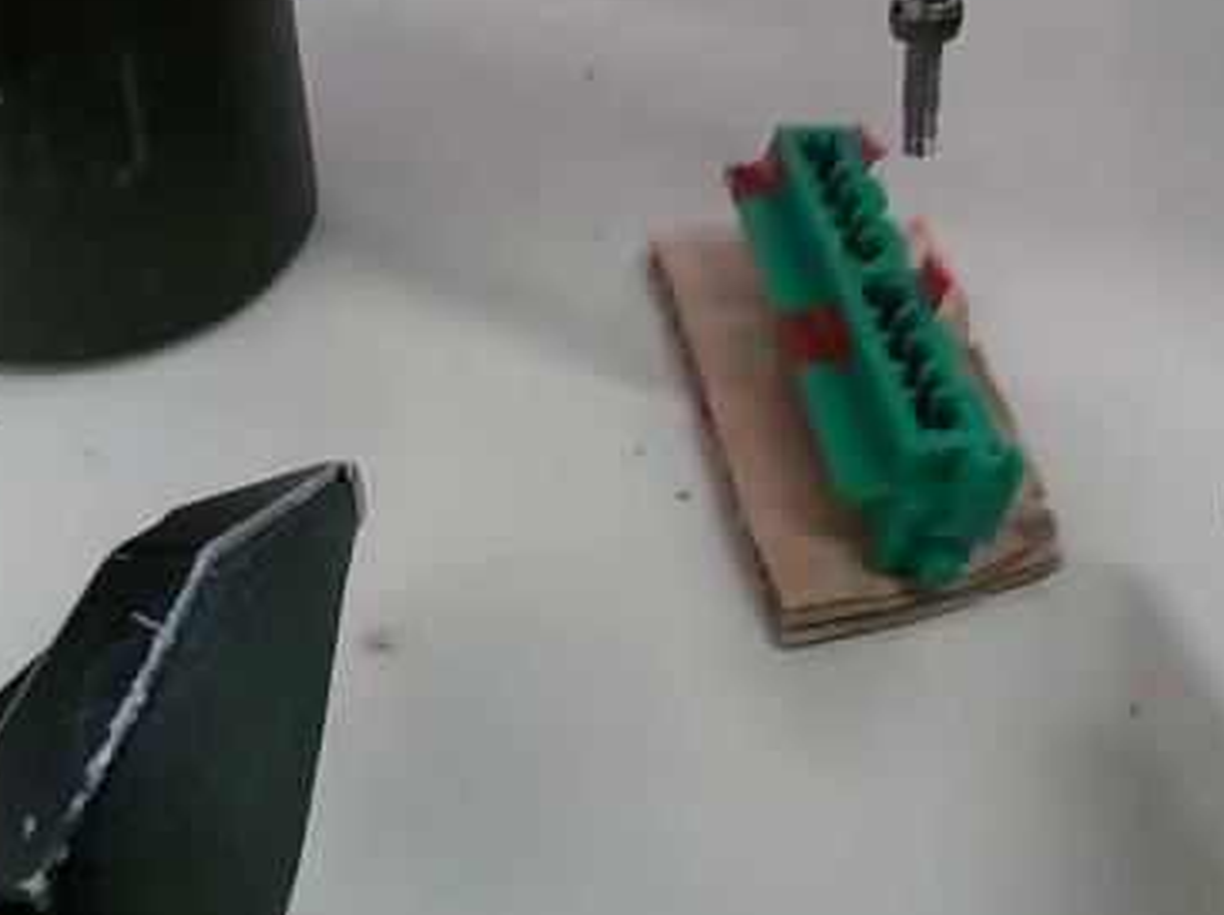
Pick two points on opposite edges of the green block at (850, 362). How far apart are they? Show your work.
Actual size ≈ 1.3 cm
Endpoints: (802, 386), (937, 319)
Apparent size = √((937 - 802)² + (386 - 319)²) = 151 px
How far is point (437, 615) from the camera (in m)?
0.11
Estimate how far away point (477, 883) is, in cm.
9.5
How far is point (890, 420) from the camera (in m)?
0.10
